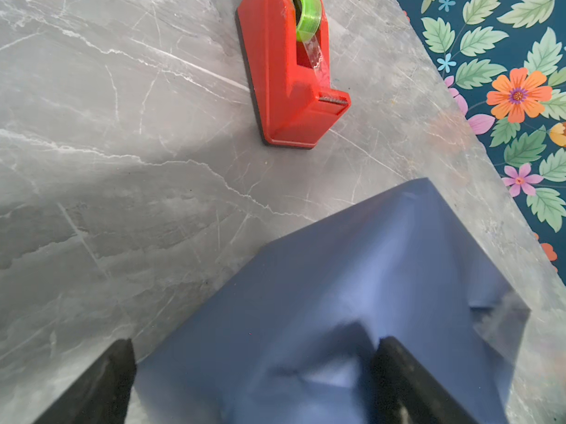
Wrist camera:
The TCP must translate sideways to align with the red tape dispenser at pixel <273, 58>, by 0.018 m to the right.
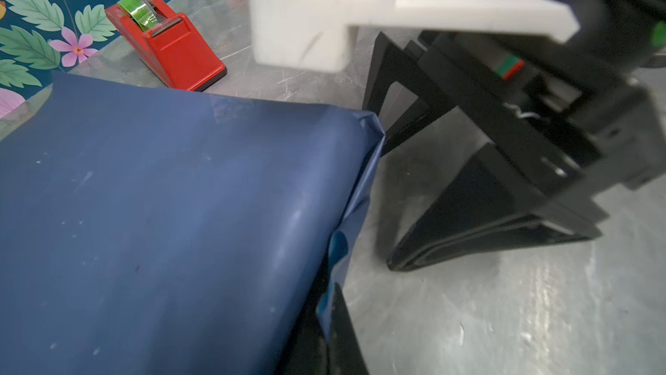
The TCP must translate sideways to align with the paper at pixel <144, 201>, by 0.082 m to the left.
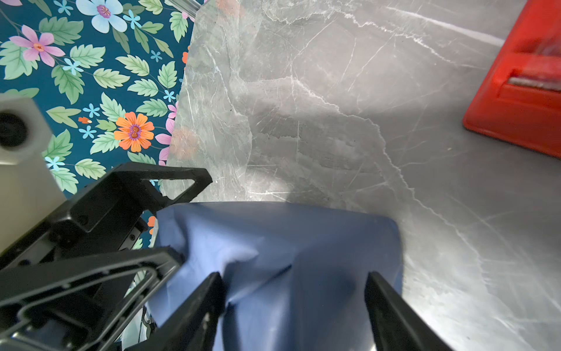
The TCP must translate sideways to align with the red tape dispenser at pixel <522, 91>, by 0.102 m to the right.
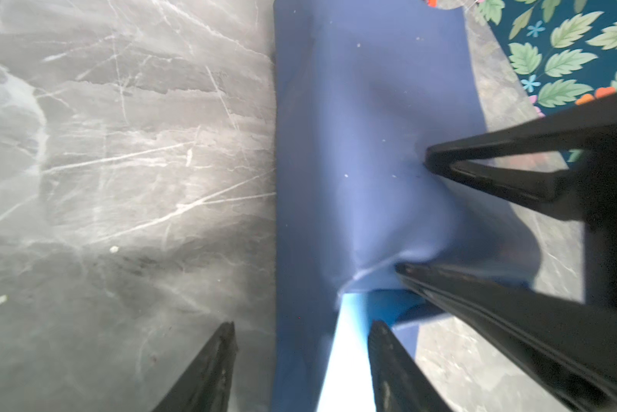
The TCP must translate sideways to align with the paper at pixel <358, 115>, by 0.028 m to the right.
